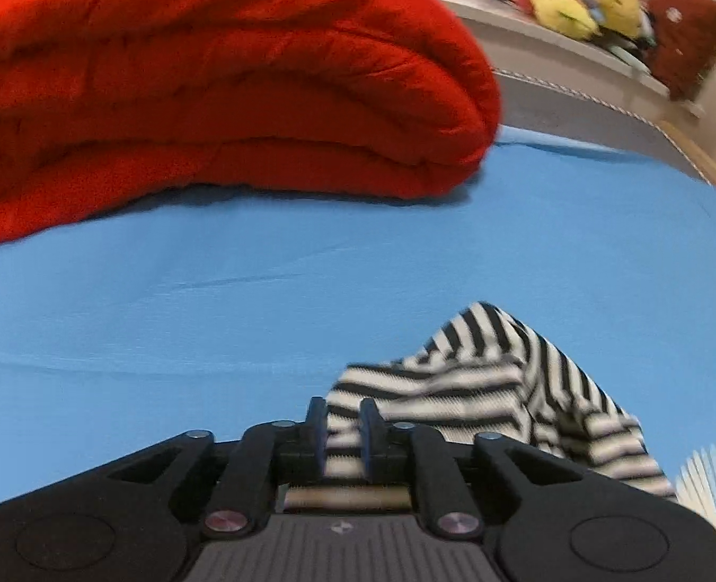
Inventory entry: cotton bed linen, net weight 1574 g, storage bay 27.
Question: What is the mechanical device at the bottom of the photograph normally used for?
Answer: Grasping and holding objects.

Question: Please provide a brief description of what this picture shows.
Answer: A black robotic gripper is positioned before a crumpled black-and-white striped cloth on a blue fabric surface, with a thick, folded red textile behind it and some colourful items in the background.

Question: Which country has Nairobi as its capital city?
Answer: Nairobi is the capital city of Kenya.

Question: Which is nearer to us in this shot, the surface at (125, 492) or the folded red quilt located at (198, 90)?
Answer: The surface at (125, 492).

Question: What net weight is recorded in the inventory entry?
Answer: The recorded net weight is 1574 g.

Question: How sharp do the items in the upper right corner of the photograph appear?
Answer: They appear somewhat blurred and lacking in fine detail.

Question: Give me the range from the camera to the surface at (145, 106). Round it. Write numbers in words.
Answer: Twenty-three centimetres.

